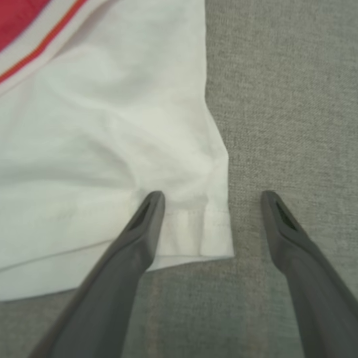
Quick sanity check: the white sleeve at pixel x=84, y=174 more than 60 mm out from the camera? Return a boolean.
True
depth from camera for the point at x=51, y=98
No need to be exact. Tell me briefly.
108 mm, roughly.
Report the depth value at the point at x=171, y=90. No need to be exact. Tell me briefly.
111 mm from the camera.
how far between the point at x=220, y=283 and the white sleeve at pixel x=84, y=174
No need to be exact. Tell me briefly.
Looks like 69 mm.
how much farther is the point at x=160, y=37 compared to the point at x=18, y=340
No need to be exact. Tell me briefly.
About 22 mm further away.
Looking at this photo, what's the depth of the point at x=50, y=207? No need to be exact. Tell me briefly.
The point at x=50, y=207 sits about 101 mm away.
